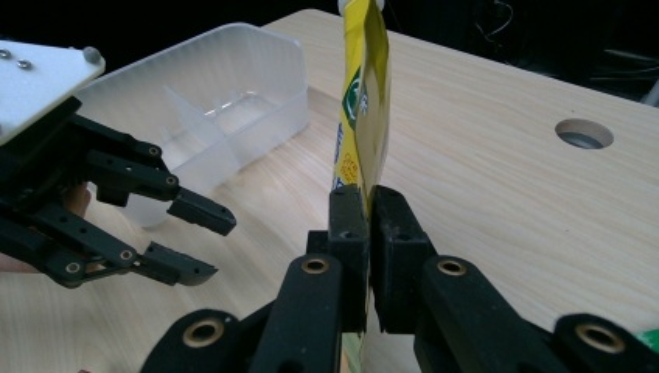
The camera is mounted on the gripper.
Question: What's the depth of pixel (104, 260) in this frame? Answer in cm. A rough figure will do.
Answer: 17cm.

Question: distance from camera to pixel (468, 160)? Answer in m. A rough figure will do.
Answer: 0.32m.

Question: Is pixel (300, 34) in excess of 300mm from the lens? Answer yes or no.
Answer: Yes.

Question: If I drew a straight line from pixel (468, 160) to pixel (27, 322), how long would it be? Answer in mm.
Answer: 399mm.

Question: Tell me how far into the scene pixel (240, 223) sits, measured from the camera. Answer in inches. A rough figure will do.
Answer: 12in.

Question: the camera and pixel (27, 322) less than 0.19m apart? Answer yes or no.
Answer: No.

